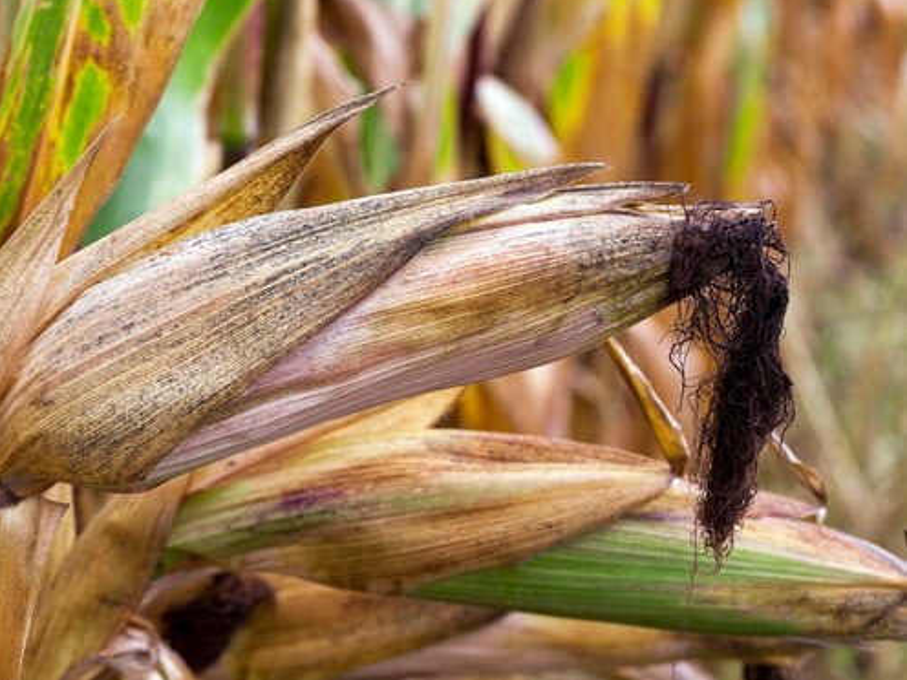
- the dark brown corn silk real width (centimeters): 3.0
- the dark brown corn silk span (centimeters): 10.5
